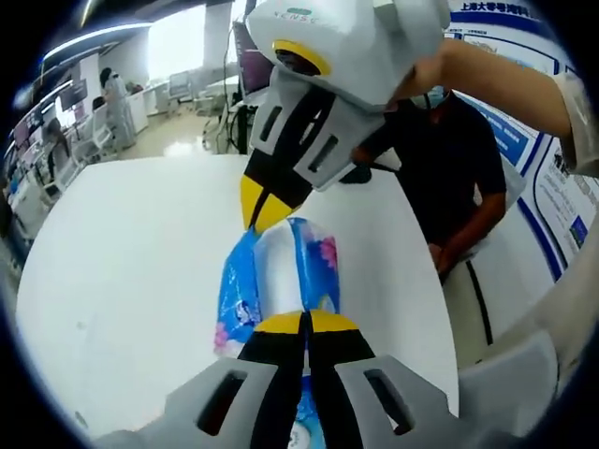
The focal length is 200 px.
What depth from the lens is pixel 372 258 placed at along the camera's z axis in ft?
0.96

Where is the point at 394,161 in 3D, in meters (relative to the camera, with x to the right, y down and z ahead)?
(0.440, -0.308, 0.891)

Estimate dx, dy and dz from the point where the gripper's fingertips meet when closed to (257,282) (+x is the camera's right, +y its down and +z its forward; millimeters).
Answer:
(-33, -8, 11)

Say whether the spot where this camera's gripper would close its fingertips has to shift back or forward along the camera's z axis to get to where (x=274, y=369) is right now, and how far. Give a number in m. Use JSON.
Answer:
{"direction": "back", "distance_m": 0.071}

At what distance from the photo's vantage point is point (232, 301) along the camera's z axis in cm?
12.7

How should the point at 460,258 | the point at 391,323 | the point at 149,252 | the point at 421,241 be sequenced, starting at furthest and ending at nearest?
the point at 460,258
the point at 421,241
the point at 149,252
the point at 391,323

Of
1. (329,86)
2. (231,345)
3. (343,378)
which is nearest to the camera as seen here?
(343,378)

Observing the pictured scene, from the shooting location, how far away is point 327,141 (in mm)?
114

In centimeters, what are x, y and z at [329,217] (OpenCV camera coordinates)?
(4.0, -0.9, 34.0)

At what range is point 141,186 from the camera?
0.34 metres

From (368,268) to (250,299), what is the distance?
0.20 metres

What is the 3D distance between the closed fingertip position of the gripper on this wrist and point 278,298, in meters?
0.02

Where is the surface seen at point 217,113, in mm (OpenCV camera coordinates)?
(-987, -1204, 1780)

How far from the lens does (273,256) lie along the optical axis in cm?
14.4

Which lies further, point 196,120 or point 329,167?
point 196,120

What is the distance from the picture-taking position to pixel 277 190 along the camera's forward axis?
133 mm

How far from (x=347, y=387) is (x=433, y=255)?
0.62 m

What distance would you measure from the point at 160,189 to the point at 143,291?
0.24m

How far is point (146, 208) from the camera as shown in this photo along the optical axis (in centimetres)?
30.0

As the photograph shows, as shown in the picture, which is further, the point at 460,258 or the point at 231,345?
the point at 460,258

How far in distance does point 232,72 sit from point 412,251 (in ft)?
13.85

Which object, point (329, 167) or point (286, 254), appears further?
point (286, 254)

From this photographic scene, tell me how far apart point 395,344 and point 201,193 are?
0.41 meters

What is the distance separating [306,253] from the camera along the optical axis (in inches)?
5.63

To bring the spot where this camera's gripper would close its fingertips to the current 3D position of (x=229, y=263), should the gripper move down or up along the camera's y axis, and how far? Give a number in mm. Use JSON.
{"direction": "up", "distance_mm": 19}

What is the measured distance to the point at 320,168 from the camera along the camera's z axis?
0.12 m

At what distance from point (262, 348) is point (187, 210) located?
323mm
